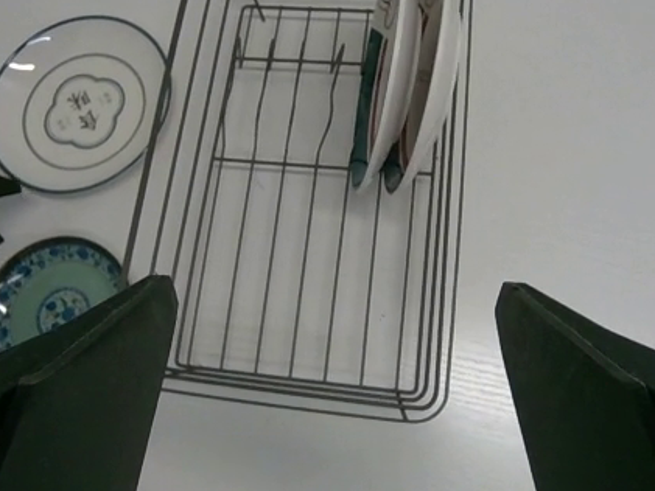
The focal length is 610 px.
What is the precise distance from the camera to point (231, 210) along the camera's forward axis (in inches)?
23.33

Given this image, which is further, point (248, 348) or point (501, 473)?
point (248, 348)

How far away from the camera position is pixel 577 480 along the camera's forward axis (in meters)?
0.101

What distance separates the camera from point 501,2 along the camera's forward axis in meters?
0.612

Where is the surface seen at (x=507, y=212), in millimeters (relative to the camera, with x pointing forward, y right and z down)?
(556, 165, -31)

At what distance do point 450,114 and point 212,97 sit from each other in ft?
0.795

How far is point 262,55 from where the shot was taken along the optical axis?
2.064 ft

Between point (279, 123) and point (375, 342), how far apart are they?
235 millimetres

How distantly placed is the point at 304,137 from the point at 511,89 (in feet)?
0.684

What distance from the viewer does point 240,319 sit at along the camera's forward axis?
1.856 feet

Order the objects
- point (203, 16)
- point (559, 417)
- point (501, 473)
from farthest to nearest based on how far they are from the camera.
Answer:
1. point (203, 16)
2. point (501, 473)
3. point (559, 417)

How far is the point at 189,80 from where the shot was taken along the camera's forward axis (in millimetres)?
582

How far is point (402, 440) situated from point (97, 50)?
1.663 feet

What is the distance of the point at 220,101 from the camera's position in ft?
2.040

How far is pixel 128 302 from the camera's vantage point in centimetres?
12.5

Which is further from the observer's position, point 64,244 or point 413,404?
point 64,244

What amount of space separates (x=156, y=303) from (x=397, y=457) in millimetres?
426

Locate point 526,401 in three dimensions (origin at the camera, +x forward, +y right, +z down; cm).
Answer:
(12.7, 4.1, 3.2)

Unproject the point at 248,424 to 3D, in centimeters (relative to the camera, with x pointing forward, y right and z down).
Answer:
(54.2, -6.9, 15.5)

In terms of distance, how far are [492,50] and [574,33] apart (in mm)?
84

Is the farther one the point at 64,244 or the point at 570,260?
the point at 64,244

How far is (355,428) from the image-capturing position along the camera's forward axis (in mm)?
529

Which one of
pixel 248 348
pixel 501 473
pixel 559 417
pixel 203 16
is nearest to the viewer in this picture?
pixel 559 417
